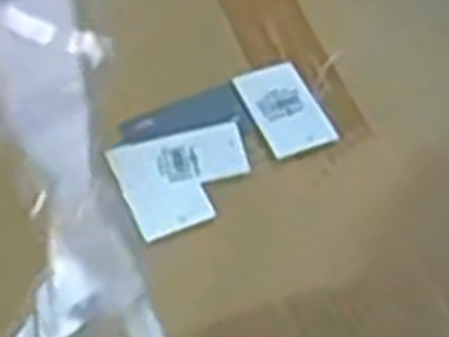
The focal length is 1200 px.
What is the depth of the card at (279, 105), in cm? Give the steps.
Opposite edges: (259, 69), (310, 153)
True size ≈ 5.7 cm
Apparent size = √((310 − 259)² + (153 − 69)²) = 98 px
Distance = focal length × true size / apparent size = 1200 × 5.7 / 98 = 69.8 cm
